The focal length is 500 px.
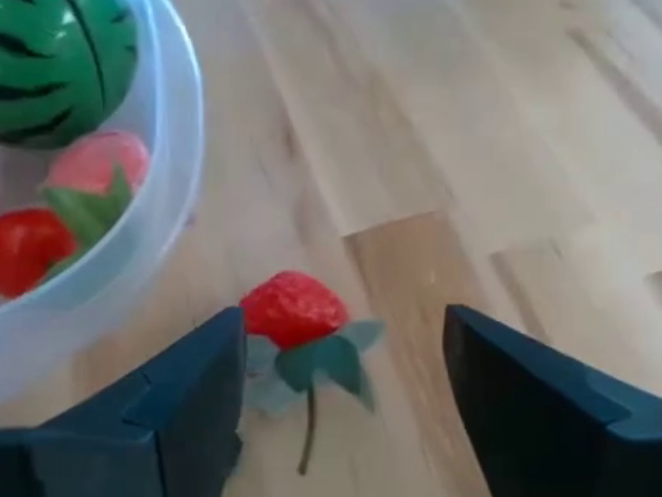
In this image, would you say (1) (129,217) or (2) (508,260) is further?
(2) (508,260)

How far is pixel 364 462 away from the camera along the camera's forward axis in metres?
0.138

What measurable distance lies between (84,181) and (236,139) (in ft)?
0.217

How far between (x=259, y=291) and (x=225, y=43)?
121 millimetres

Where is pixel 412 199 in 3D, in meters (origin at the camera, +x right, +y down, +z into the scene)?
(0.028, -0.017, 0.179)

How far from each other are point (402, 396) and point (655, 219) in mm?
121

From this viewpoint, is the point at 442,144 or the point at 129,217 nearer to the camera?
the point at 129,217

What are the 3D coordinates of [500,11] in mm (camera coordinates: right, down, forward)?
(78, -109, 231)

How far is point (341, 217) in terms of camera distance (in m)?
0.170

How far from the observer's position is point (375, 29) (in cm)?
21.5

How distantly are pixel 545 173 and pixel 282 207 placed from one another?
0.102 m

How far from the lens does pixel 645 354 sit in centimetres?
16.6

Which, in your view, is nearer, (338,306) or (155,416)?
(155,416)

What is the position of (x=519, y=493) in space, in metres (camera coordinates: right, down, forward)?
(0.029, 0.038, 0.079)

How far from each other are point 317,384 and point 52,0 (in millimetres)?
121

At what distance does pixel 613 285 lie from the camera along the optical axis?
0.577 ft

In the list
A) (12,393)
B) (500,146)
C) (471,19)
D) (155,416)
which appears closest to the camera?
(155,416)

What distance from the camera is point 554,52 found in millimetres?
223

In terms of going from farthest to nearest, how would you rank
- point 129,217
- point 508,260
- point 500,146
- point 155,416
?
point 500,146 → point 508,260 → point 129,217 → point 155,416

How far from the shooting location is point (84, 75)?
0.127 metres

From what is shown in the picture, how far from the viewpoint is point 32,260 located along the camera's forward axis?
0.403 ft

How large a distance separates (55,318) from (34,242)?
0.024 metres

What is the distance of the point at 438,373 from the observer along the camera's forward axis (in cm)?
15.1
